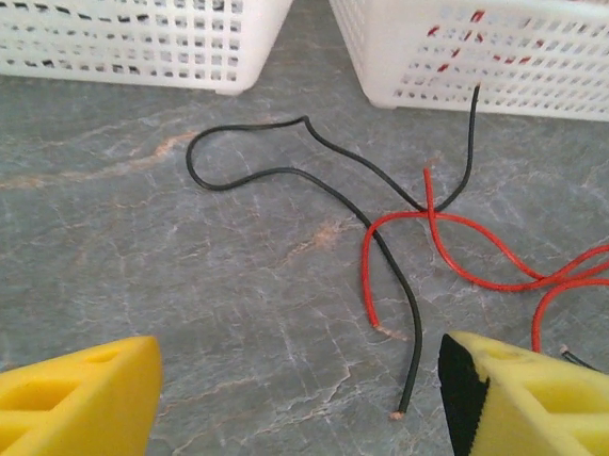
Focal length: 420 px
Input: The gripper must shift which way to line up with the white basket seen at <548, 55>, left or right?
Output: right
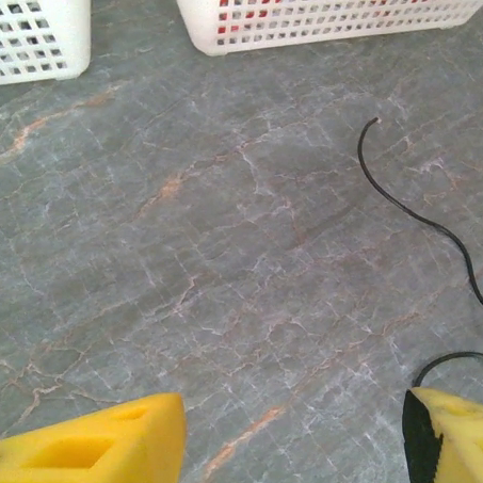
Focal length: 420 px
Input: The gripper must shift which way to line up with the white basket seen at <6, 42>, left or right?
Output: left
